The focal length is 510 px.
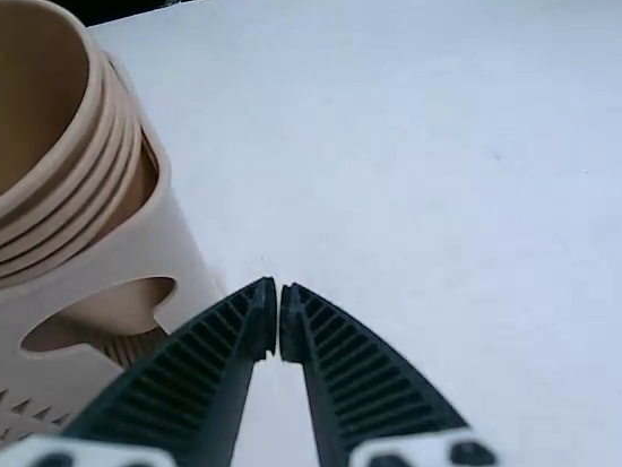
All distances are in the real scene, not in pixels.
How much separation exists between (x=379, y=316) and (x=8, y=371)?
17.9 centimetres

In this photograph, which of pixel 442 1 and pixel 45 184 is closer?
pixel 45 184

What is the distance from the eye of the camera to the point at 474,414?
0.835ft

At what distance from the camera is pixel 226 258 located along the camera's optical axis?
303 millimetres

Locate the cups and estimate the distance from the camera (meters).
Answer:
[16,120], 0.159 meters

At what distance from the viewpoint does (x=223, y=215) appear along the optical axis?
12.53 inches

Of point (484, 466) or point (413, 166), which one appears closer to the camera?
point (484, 466)

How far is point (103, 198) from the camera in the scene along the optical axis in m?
0.125

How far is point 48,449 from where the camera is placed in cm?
7.4

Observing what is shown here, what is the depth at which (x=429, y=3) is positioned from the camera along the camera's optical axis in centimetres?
40.4

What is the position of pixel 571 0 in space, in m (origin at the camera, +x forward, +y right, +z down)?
(0.397, 0.199, -0.178)

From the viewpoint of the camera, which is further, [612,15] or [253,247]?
[612,15]

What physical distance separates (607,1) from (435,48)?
13.9 centimetres

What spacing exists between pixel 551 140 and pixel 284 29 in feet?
0.691

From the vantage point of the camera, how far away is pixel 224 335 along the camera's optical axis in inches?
4.58

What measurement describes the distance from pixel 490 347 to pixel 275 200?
0.149 metres

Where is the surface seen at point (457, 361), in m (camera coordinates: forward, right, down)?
(0.267, 0.075, 0.065)

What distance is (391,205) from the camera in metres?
0.315
